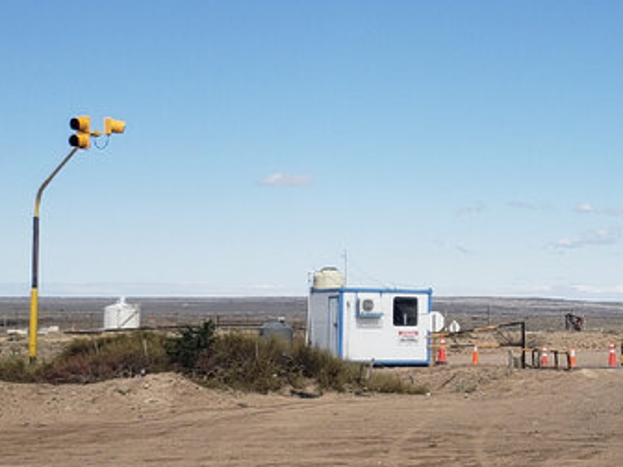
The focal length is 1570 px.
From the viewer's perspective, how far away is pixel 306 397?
31.5m

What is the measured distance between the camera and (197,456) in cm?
2041

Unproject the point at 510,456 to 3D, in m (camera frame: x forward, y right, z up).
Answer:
(20.11, 2.56, -2.87)

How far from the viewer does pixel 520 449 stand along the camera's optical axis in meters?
21.1

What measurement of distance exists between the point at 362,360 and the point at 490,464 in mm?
22725

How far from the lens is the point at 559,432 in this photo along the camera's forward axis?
23.4m

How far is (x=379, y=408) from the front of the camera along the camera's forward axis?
92.7 ft

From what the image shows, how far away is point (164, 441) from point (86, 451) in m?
1.41

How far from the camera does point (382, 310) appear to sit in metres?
42.3

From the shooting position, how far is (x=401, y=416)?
26460 millimetres

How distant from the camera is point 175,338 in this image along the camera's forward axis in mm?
34590

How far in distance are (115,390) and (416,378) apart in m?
12.0

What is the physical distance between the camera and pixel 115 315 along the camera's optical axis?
214ft

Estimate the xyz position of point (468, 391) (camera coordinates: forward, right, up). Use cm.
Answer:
(3386, 339, -342)

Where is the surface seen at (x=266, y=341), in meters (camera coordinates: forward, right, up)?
(34.44, -0.92, -2.34)
